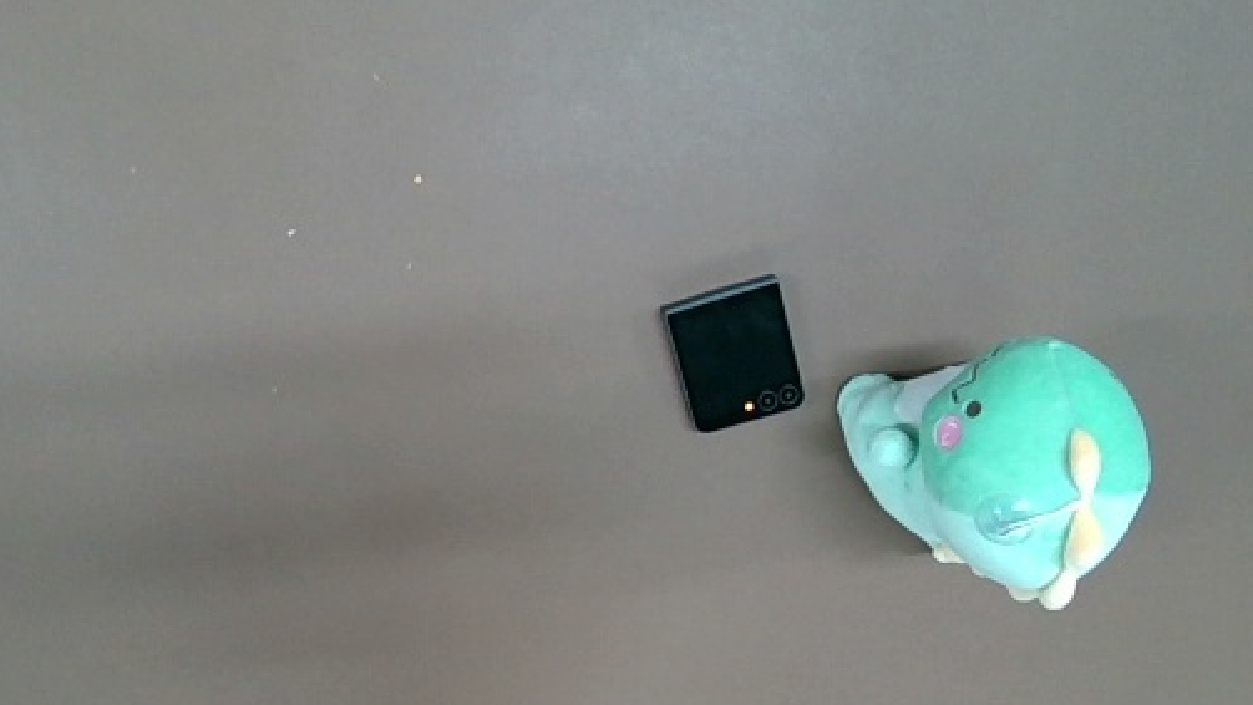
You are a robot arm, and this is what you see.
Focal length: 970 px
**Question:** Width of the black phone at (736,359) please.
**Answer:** About 6.9 centimetres.

